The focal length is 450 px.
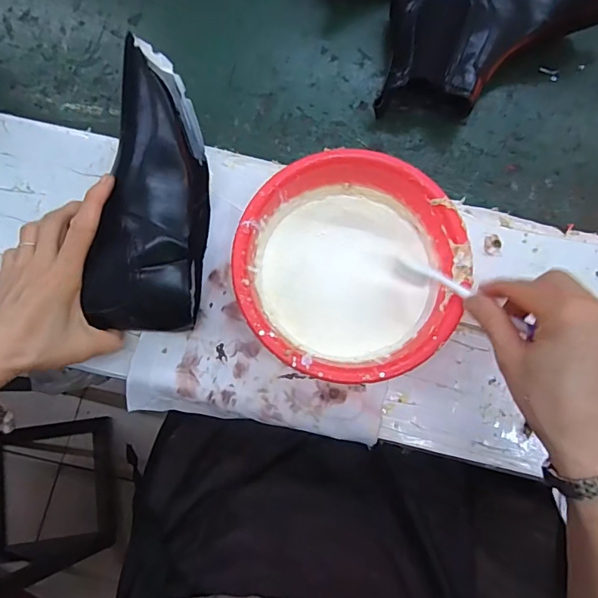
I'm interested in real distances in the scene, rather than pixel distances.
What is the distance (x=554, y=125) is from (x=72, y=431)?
1185 millimetres

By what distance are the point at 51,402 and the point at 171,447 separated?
0.82 m

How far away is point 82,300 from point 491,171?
0.43 m

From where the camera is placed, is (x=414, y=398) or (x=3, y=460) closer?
(x=414, y=398)

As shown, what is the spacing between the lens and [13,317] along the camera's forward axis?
33.8 centimetres

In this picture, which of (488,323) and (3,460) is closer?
(488,323)

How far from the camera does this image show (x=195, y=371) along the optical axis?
425mm

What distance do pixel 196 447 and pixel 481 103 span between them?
0.50 metres

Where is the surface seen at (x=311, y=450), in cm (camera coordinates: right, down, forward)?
(1.3, 16.7, 50.0)

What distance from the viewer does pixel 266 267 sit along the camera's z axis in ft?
1.37

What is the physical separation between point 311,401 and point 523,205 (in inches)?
12.26

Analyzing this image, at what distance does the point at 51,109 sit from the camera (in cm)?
50.9

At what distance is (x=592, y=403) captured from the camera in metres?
0.27

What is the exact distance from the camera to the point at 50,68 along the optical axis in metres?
0.52

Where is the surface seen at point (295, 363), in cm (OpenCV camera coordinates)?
(-0.3, 5.1, 35.8)

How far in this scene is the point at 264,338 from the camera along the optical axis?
1.182 feet

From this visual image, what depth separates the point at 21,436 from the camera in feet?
3.64

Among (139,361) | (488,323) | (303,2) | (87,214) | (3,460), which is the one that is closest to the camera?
(488,323)

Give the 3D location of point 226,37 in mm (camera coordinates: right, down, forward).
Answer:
(-87, -312, 537)

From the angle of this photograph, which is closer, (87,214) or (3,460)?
(87,214)

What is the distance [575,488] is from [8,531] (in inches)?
49.89

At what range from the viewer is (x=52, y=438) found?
44.37 inches

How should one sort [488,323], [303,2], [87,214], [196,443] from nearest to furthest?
[488,323]
[87,214]
[196,443]
[303,2]
